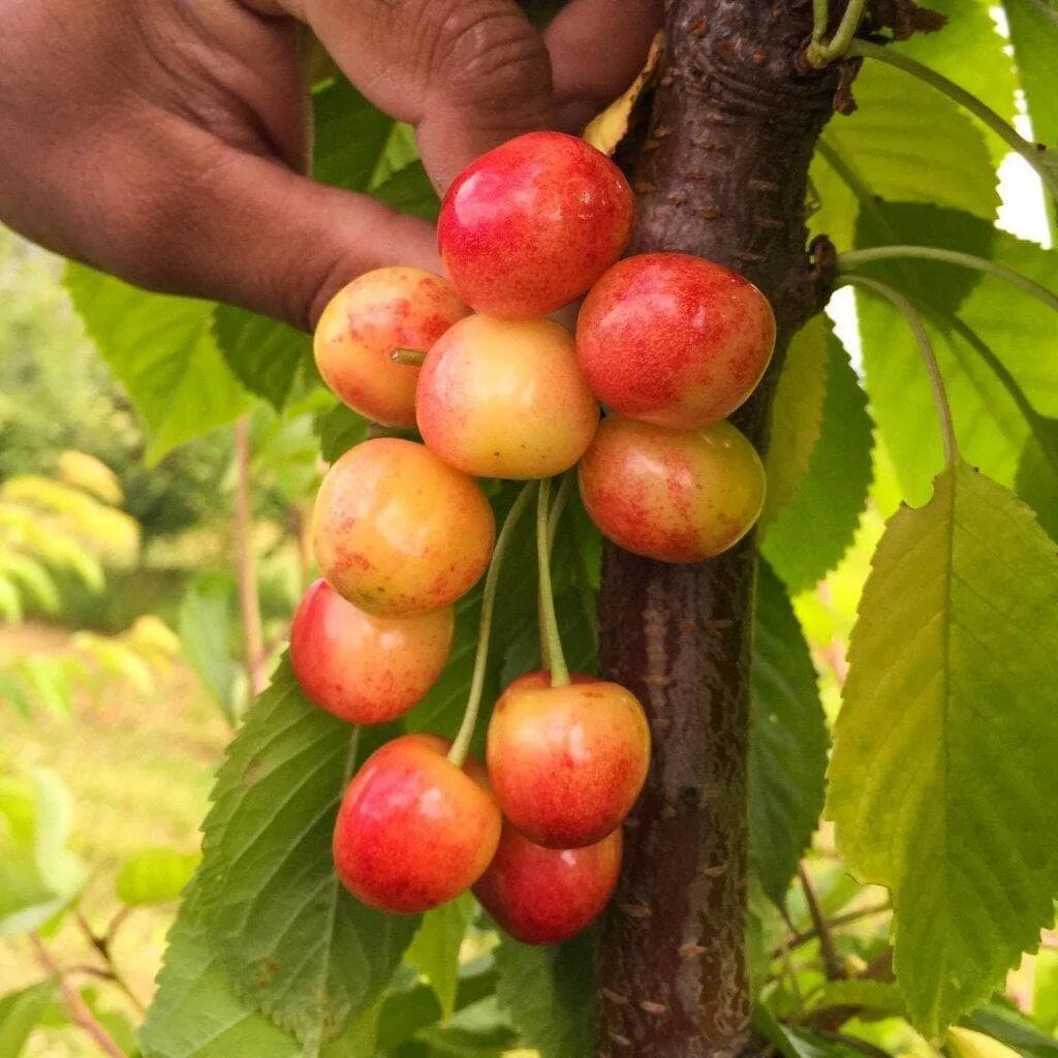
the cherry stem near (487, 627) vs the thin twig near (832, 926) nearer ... the cherry stem
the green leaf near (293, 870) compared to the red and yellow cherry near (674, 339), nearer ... the red and yellow cherry
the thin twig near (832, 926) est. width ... 0.2 cm
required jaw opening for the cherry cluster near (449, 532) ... 4.9 cm
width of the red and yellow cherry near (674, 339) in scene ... 2.2 cm
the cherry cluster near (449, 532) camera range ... 22.7 cm
